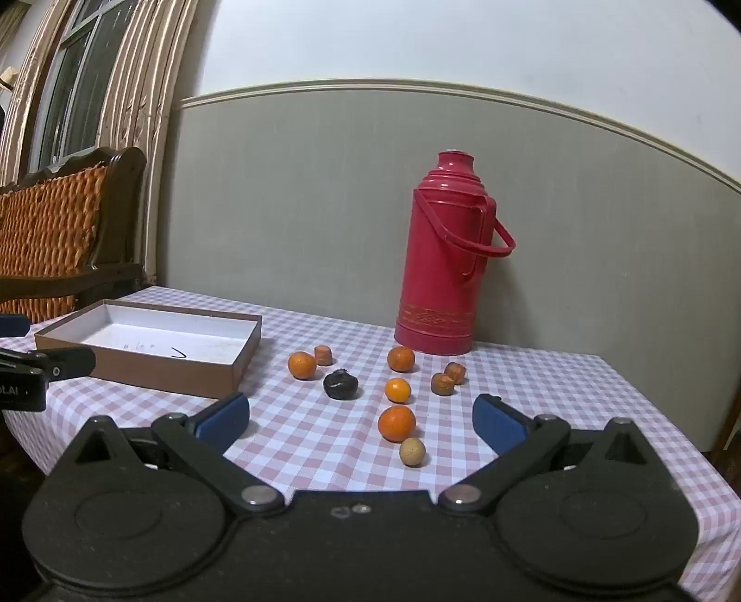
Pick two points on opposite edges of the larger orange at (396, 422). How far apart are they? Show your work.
Real span ≈ 3.9 cm
Edge pixels: (381, 434), (412, 412)
Span in the image = √((412 - 381)² + (434 - 412)²) = 38 px
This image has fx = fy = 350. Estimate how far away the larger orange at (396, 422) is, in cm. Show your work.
Distance = focal length × real span / span in the image = 350 × 3.9 / 38 = 35.9 cm
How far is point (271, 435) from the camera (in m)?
0.33
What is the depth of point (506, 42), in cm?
59.7
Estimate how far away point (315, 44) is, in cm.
70.3
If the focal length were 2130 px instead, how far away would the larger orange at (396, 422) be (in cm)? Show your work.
Distance = focal length × real span / span in the image = 2130 × 3.9 / 38 = 218.6 cm
